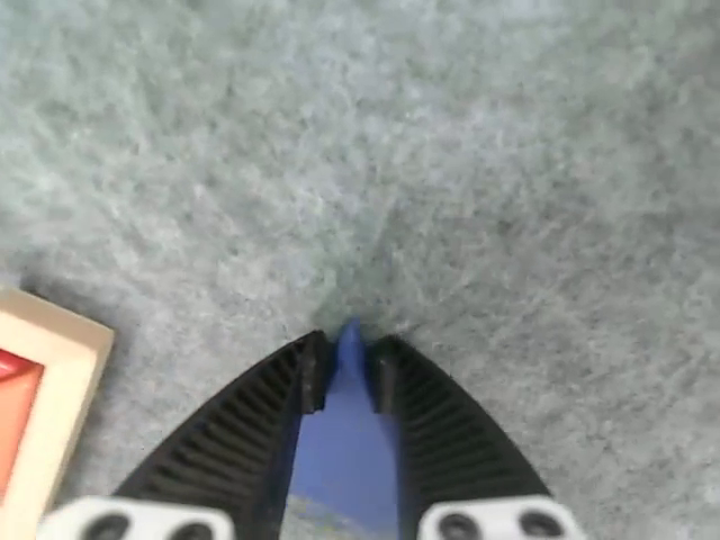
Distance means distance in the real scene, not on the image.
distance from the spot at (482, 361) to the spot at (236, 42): 85mm
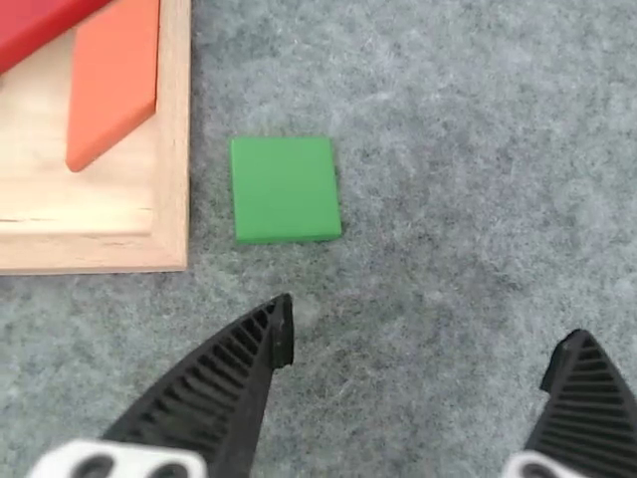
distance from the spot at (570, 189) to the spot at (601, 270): 35mm
